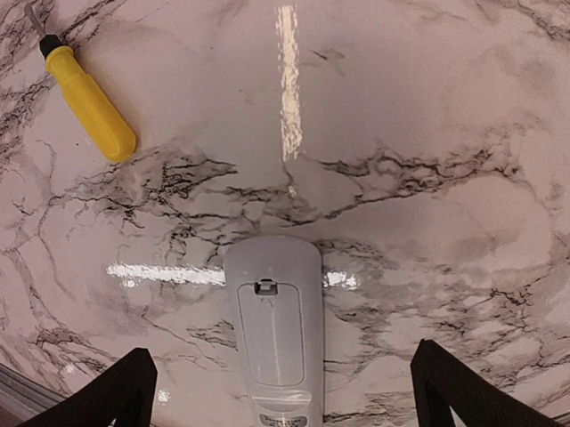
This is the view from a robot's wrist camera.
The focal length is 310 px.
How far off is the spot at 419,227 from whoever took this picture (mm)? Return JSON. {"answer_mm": 135}
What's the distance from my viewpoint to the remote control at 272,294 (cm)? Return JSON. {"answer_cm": 12.8}
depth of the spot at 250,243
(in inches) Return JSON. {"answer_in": 5.5}
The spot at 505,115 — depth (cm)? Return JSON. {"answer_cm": 11.5}
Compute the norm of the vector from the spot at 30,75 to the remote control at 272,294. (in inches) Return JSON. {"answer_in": 8.3}
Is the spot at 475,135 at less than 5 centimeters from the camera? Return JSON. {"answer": false}
